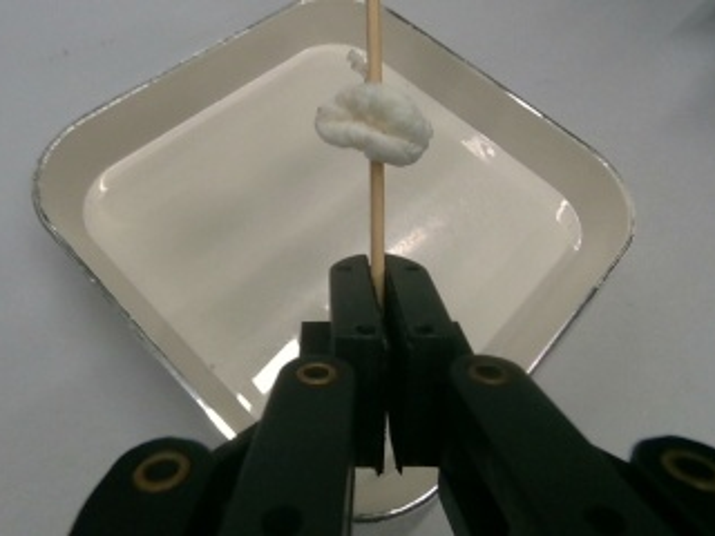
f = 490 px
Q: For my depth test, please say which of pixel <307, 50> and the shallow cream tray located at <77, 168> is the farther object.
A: pixel <307, 50>
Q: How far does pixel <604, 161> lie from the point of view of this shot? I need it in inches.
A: 6.8 in
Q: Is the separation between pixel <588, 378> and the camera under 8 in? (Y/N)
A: Y
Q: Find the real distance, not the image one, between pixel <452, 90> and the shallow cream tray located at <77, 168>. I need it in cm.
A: 13.9 cm
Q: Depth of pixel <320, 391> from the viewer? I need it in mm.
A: 67 mm
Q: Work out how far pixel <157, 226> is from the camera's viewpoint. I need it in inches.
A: 6.0 in
